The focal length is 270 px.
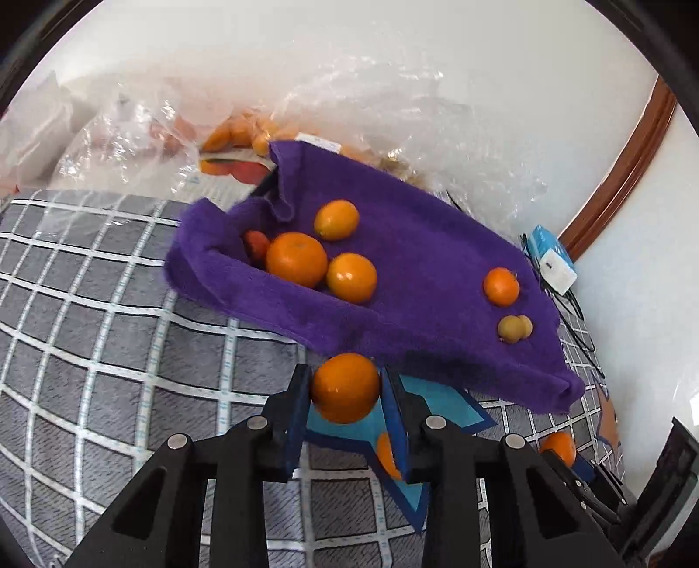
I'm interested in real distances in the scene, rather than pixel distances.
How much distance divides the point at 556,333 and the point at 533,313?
4.3cm

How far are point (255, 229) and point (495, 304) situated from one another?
24.2cm

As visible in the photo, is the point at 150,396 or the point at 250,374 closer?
the point at 150,396

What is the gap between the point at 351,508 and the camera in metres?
0.11

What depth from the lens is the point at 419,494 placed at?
0.409ft

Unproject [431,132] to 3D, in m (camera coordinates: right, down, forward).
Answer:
(0.124, -0.245, 0.315)

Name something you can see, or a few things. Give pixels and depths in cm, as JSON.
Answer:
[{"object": "purple towel", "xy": [420, 245], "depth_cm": 26.8}]

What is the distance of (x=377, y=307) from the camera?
0.631ft

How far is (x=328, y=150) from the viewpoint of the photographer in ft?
0.85

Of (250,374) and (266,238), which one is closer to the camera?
(250,374)

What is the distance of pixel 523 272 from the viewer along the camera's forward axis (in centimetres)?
29.8

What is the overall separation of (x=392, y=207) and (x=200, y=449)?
285 mm

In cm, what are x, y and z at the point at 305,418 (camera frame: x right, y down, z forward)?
(-1.5, 4.2, 9.2)

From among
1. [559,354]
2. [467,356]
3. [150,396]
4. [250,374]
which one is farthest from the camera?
[559,354]

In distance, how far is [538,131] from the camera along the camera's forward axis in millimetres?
322

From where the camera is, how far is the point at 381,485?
12.4 cm

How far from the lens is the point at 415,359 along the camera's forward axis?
0.16 meters

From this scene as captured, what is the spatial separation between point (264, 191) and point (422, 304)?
0.508 ft
